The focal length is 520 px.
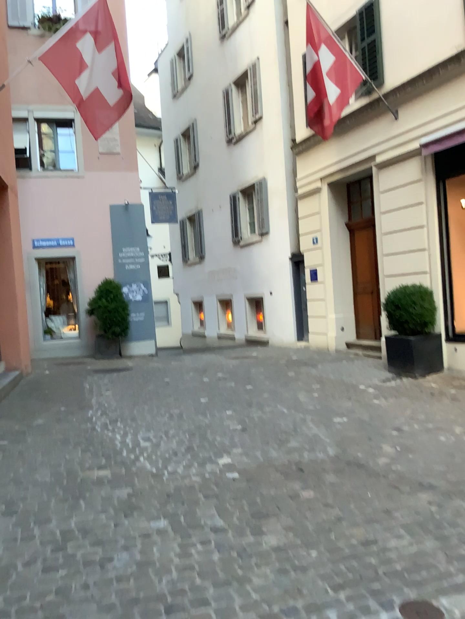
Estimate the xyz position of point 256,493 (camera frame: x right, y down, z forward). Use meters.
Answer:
(0.17, 1.29, 3.49)

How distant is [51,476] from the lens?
379cm

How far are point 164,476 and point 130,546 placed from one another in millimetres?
1083

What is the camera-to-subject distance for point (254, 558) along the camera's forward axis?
2602mm

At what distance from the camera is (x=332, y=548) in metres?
2.72

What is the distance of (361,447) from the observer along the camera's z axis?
14.8 ft

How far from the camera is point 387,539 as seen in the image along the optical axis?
2.84m

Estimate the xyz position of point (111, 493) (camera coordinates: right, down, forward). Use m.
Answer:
(-0.80, 1.28, 3.46)

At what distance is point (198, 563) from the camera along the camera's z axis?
100.0 inches

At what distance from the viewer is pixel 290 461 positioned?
13.6ft

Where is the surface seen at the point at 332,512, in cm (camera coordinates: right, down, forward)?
(62, 130, 318)

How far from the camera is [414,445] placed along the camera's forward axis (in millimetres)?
4551

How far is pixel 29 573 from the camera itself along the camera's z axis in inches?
96.3

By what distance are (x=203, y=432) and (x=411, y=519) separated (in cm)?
234
